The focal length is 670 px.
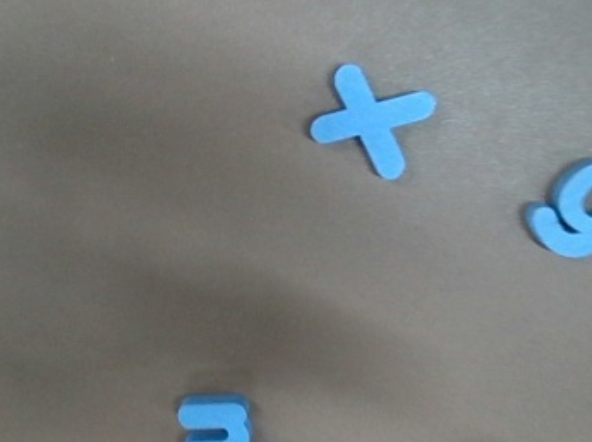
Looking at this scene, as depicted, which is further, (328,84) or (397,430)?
(397,430)

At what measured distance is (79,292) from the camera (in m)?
0.223

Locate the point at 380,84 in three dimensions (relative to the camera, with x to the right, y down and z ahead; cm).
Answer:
(2.6, -4.3, 21.2)

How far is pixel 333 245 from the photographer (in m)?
0.221

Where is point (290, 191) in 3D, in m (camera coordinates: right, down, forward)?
(-0.002, -0.010, 0.218)

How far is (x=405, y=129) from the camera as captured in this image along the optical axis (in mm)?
214

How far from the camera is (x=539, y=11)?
0.682ft

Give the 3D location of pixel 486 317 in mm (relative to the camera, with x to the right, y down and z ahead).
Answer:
(63, 33, 225)

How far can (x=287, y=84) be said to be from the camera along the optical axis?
21.2cm

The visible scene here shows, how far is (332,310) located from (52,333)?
0.319 feet

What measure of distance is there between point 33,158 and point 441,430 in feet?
0.549

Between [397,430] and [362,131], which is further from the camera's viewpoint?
[397,430]

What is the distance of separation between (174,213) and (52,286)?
1.98 inches

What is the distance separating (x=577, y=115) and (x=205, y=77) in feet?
0.385

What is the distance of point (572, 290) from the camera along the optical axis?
223 mm

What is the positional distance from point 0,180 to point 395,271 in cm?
13.5

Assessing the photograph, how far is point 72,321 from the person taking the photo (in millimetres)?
225

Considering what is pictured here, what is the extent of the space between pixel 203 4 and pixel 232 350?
114mm

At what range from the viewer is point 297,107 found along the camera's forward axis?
0.698 feet

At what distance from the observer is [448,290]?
0.223 m
